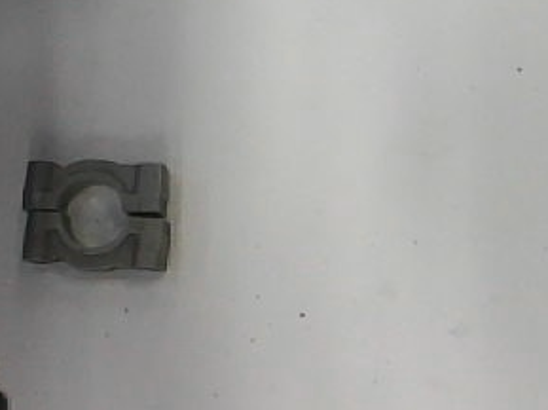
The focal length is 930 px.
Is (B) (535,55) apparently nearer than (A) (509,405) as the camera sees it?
No

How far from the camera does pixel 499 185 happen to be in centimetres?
33.5

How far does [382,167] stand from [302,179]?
0.030m

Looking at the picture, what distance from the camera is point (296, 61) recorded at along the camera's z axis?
353 millimetres

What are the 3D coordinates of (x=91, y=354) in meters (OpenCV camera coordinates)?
(-0.066, 0.054, 0.338)

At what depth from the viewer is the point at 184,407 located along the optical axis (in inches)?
13.04

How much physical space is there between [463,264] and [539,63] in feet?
0.264

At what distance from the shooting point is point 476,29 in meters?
0.348

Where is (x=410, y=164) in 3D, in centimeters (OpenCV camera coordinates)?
(5.0, -1.5, 34.0)

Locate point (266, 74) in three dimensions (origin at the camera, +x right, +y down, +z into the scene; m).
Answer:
(-0.003, -0.049, 0.353)

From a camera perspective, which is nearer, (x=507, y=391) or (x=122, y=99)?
(x=507, y=391)

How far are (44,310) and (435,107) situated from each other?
0.162 metres

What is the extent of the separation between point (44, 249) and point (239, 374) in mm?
83

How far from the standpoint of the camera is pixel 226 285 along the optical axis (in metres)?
0.338

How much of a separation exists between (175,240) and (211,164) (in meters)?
0.031

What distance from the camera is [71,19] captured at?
366 mm

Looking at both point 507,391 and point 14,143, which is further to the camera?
point 14,143

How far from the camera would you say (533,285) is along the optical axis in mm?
326

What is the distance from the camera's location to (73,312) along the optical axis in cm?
34.2

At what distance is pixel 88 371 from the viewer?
337 millimetres

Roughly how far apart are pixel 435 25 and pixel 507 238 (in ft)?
0.278
